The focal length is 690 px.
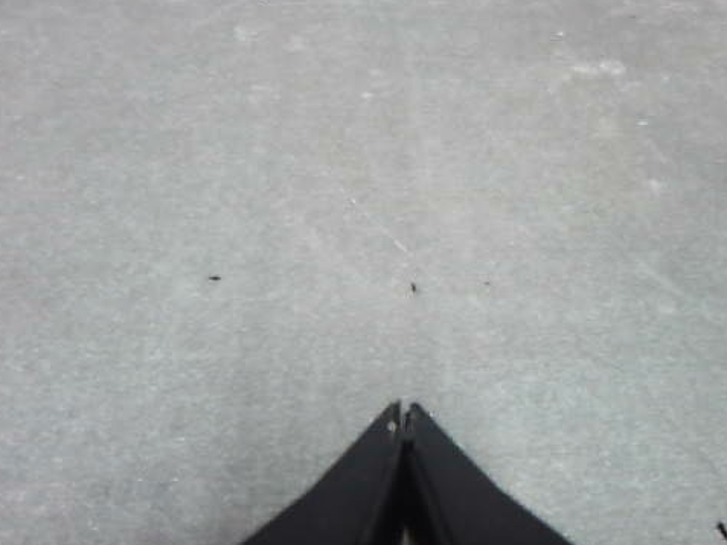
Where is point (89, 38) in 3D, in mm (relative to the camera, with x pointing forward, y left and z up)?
(374, 142, 122)

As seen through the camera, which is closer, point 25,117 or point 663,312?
point 663,312

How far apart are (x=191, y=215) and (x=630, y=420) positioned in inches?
7.01

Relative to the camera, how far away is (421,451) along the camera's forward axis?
107 mm

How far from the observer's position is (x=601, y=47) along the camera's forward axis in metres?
0.40

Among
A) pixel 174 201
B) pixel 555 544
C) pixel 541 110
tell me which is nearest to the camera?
pixel 555 544

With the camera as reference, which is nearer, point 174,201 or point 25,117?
point 174,201

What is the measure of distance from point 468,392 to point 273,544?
0.14 meters

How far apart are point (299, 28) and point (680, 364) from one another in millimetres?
278

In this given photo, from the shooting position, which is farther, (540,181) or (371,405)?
(540,181)

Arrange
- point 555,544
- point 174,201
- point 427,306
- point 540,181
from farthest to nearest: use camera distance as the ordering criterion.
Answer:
point 540,181, point 174,201, point 427,306, point 555,544

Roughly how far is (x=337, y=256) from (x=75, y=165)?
12.0 cm

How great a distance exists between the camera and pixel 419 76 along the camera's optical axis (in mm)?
366

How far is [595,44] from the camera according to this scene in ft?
1.33

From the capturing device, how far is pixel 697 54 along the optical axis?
405 millimetres

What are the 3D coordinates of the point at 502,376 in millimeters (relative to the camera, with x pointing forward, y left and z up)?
(225, -46, -35)

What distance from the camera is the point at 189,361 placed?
8.86 inches

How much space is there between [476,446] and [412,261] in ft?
0.27

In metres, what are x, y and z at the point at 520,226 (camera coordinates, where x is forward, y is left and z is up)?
(0.282, -0.065, 0.019)

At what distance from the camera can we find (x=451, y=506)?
8.9 centimetres

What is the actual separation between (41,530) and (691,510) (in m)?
0.18

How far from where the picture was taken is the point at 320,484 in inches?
3.82

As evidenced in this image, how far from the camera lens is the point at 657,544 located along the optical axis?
186 millimetres
